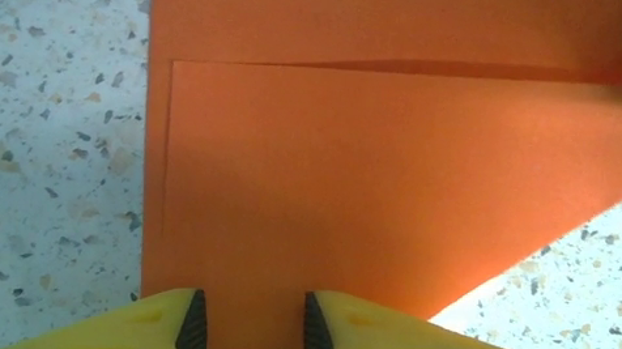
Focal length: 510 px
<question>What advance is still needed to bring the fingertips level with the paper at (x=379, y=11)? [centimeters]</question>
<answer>Roughly 3.2 centimeters</answer>
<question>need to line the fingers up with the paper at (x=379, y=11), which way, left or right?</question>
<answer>Right</answer>
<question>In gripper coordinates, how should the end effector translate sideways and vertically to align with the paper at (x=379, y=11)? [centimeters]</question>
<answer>2.4 centimeters to the right, 4.8 centimeters up</answer>
